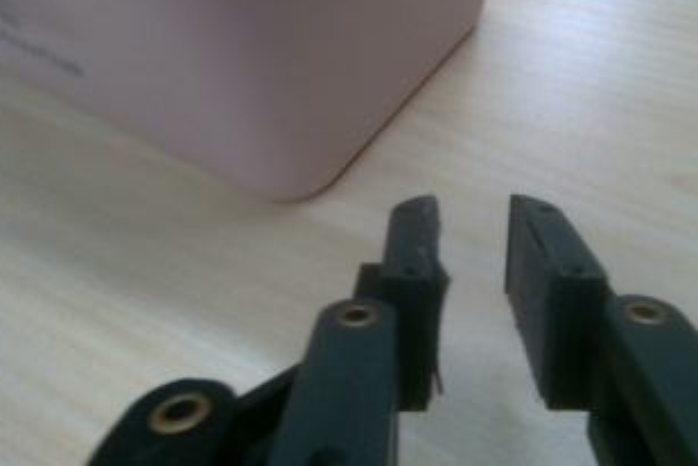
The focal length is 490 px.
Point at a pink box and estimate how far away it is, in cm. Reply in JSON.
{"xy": [249, 41], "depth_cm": 11.5}
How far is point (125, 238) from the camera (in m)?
0.155
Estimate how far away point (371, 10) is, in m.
0.139
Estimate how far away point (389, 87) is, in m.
0.173
